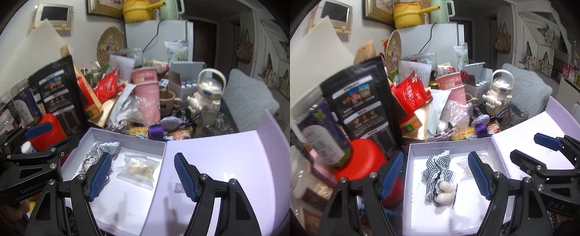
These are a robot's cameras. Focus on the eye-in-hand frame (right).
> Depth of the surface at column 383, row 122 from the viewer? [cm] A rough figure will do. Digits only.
22
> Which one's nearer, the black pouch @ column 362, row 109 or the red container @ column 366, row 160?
red container
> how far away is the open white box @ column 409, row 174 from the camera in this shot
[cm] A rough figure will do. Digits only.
23
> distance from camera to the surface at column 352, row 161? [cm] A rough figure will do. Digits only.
13
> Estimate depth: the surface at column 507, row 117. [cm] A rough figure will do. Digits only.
30
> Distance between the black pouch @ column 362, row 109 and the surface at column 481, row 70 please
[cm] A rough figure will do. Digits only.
57
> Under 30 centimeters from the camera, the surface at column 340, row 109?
yes
